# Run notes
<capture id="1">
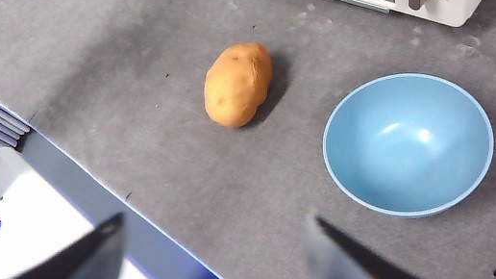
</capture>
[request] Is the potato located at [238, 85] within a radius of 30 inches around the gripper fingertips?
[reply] yes
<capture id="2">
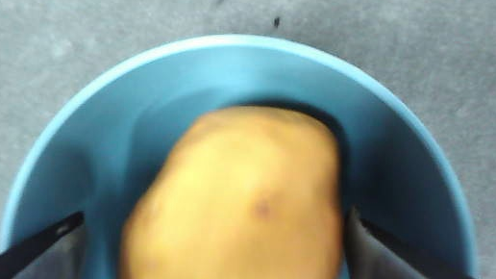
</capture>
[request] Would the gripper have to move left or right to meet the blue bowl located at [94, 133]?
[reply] Confirmed: left.
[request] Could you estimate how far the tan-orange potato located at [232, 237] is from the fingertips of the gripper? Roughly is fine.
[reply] Close to 1 inch.
